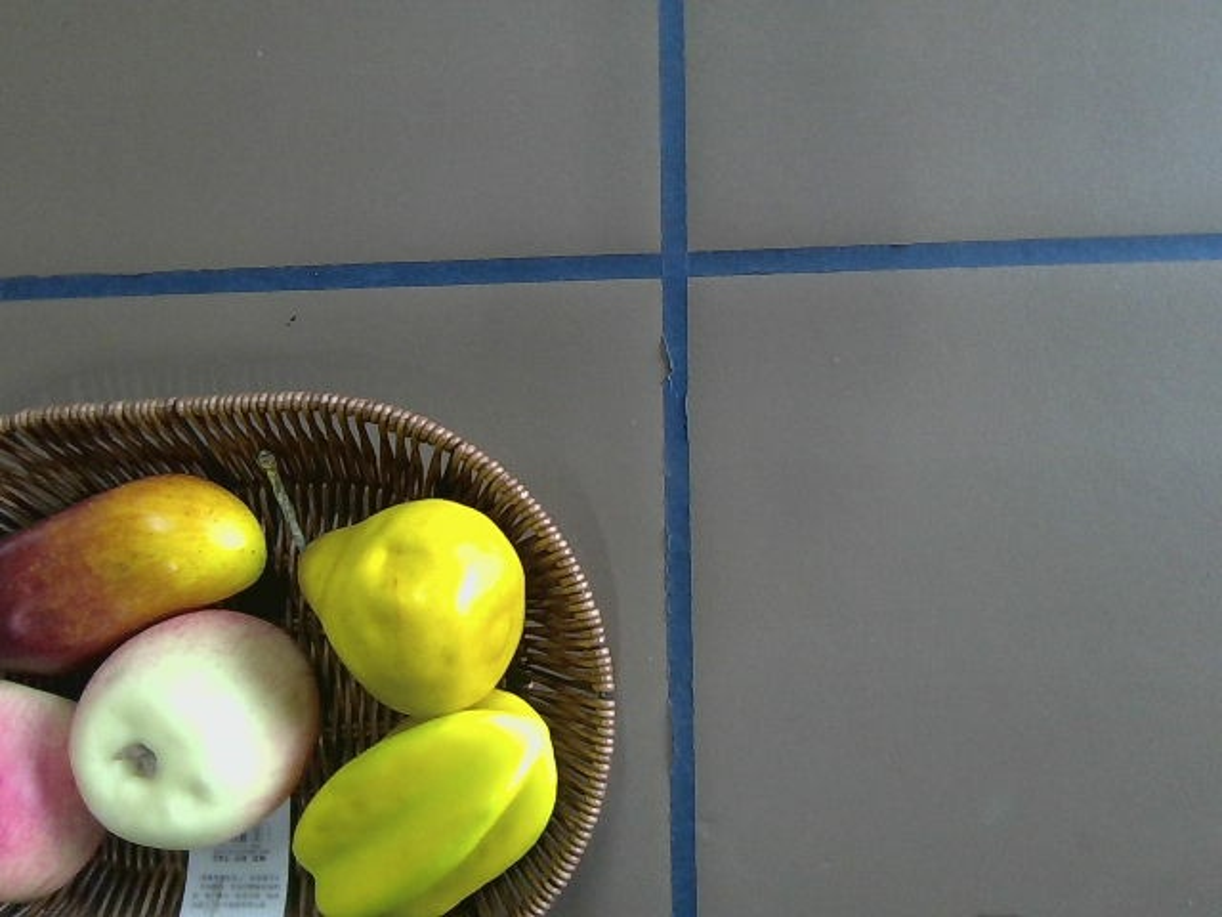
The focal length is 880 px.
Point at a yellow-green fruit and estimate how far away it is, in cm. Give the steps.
Pixel: (413, 591)
Endpoints: (379, 513), (473, 701)
Span in the image = √((473 − 379)² + (701 − 513)²) = 210 px
Physical span ≈ 7.2 cm
Depth = focal length × physical span / span in the image = 880 × 7.2 / 210 = 30.2 cm
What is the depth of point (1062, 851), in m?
0.351
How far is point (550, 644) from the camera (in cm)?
34.1
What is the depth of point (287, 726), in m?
0.314
